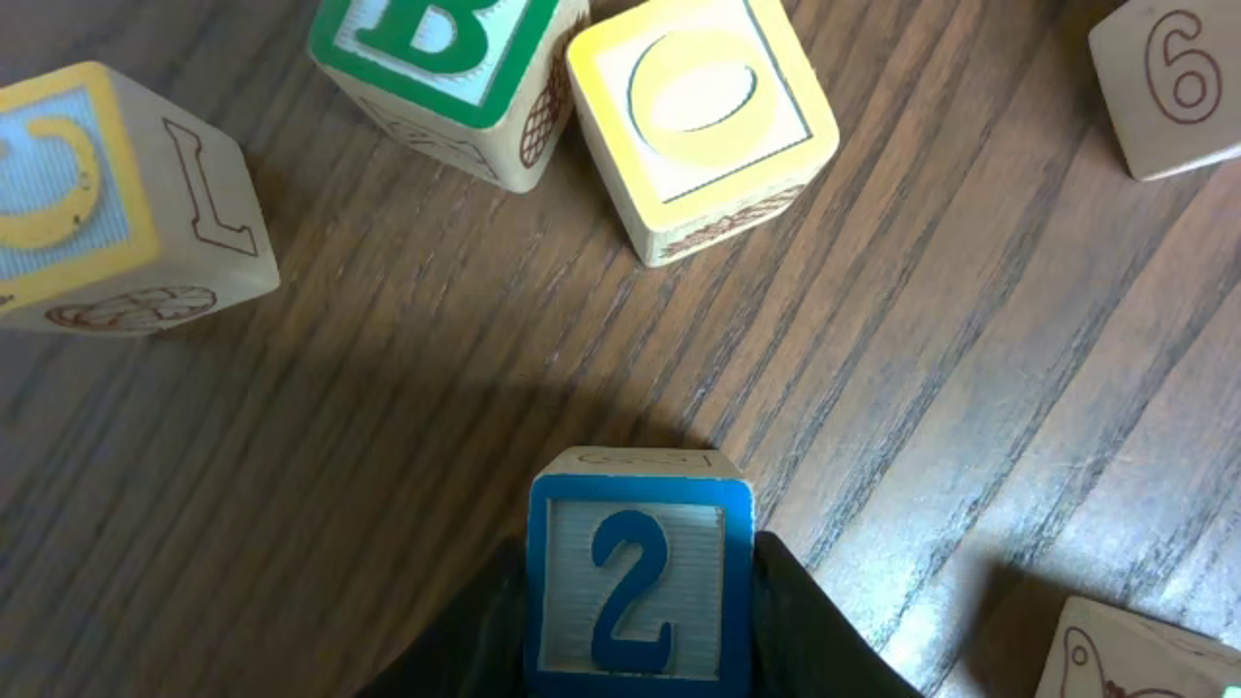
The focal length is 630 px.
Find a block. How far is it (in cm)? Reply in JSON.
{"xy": [640, 555], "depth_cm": 8.1}
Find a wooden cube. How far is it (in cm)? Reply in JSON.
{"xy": [446, 66], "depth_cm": 8.5}
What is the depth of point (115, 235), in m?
0.09
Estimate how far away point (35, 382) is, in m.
0.11
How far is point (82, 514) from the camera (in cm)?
11.3
